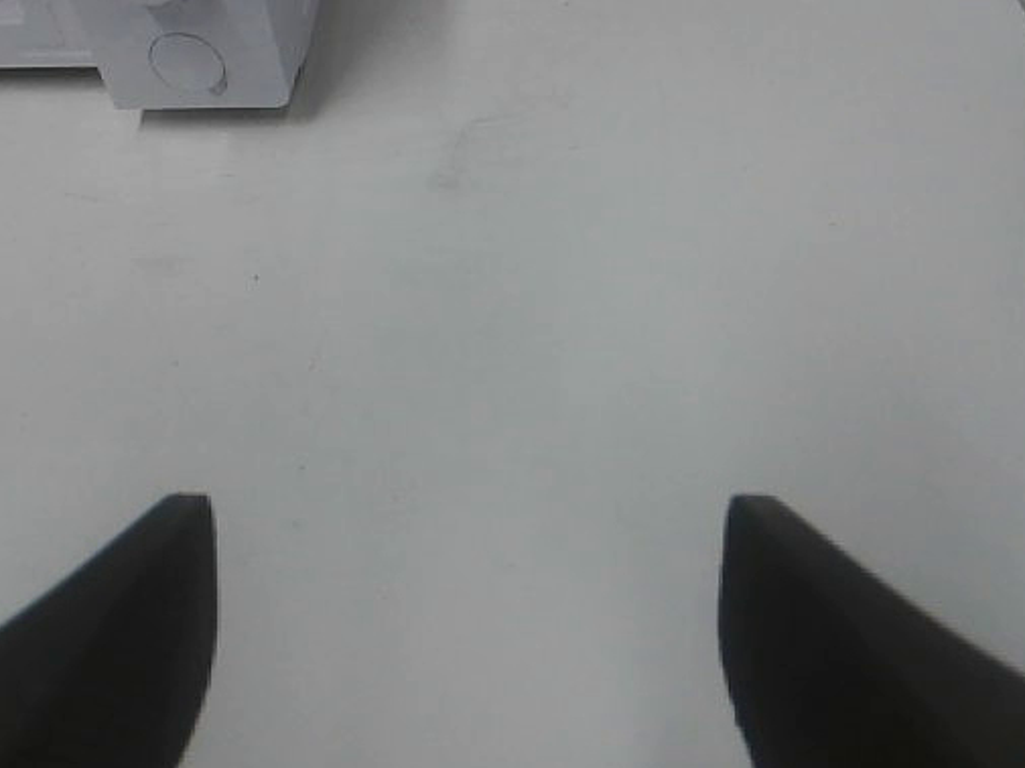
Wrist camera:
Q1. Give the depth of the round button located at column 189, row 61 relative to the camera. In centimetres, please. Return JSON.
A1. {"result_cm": 49.9}

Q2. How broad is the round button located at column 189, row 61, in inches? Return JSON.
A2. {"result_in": 1.5}

